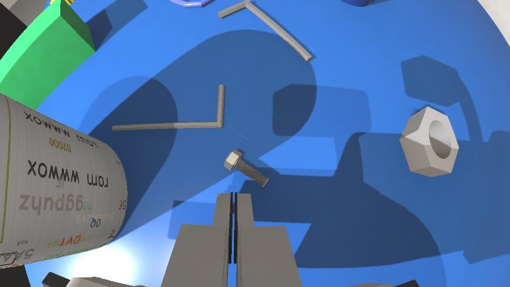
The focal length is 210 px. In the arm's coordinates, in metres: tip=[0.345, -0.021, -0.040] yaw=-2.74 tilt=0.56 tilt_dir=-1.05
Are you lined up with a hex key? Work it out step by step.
Hex key: pixel (182, 124)
Going straight down, the gripper lands at: (234, 204)
Gap right in the picture ~ -0.030 m
Gap up in the picture ~ 0.044 m
Picture right, in the arm's axes = (cos(yaw), sin(yaw)) = (cos(-2.74), sin(-2.74)) = (-0.920, -0.391)
Picture up, in the arm's axes = (-sin(yaw), cos(yaw)) = (0.391, -0.920)
Move = gap right * picture right + gap up * picture up = -0.030 * (-0.920, -0.391) + 0.044 * (0.391, -0.920) = (0.045, -0.029) m
Goal = tip + move = (0.345, -0.021) + (0.045, -0.029) = (0.390, -0.050) m
Distance to move = sqrt(0.045**2 + (-0.029)**2) = 0.054 m
Lined up (within 0.02 m)? 0.054 >= 0.02, so no
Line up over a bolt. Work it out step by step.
Bolt: pixel (243, 167)
Going straight down, the gripper lands at: (234, 204)
Gap right in the picture ~ 0.005 m
Gap up in the picture ~ 0.020 m
Picture right, in the arm's axes = (cos(yaw), sin(yaw)) = (cos(-2.74), sin(-2.74)) = (-0.920, -0.391)
Picture up, in the arm's axes = (-sin(yaw), cos(yaw)) = (0.391, -0.920)
Move = gap right * picture right + gap up * picture up = 0.005 * (-0.920, -0.391) + 0.020 * (0.391, -0.920) = (0.003, -0.020) m
Goal = tip + move = (0.345, -0.021) + (0.003, -0.020) = (0.348, -0.041) m
Distance to move = sqrt(0.003**2 + (-0.020)**2) = 0.02022 m
Lined up before the move (within 0.02 m)? 0.02022 >= 0.02, so no
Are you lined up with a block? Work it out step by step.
Block: pixel (43, 55)
Going straight down, the gripper lands at: (234, 204)
Gap right in the picture ~ -0.151 m
Gap up in the picture ~ 0.102 m
Picture right, in the arm's axes = (cos(yaw), sin(yaw)) = (cos(-2.74), sin(-2.74)) = (-0.920, -0.391)
Picture up, in the arm's axes = (-sin(yaw), cos(yaw)) = (0.391, -0.920)
Move = gap right * picture right + gap up * picture up = -0.151 * (-0.920, -0.391) + 0.102 * (0.391, -0.920) = (0.179, -0.035) m
Goal = tip + move = (0.345, -0.021) + (0.179, -0.035) = (0.524, -0.056) m
Distance to move = sqrt(0.179**2 + (-0.035)**2) = 0.182 m
Lined up (within 0.02 m)? 0.182 >= 0.02, so no
